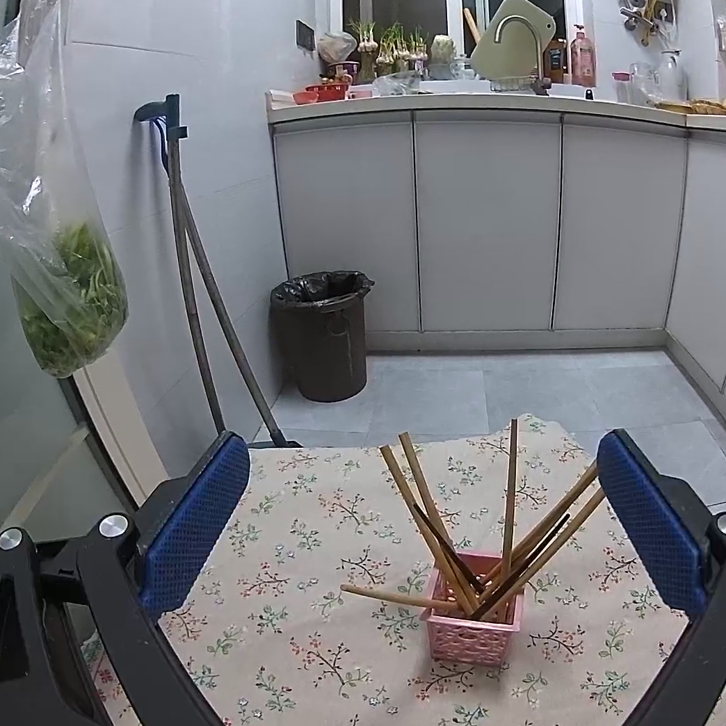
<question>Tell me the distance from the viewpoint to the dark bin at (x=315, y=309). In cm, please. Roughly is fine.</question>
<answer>101 cm.</answer>
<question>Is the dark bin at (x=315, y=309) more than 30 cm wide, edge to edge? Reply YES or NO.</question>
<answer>NO.</answer>
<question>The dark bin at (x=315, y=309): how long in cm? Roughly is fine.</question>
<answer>37 cm.</answer>
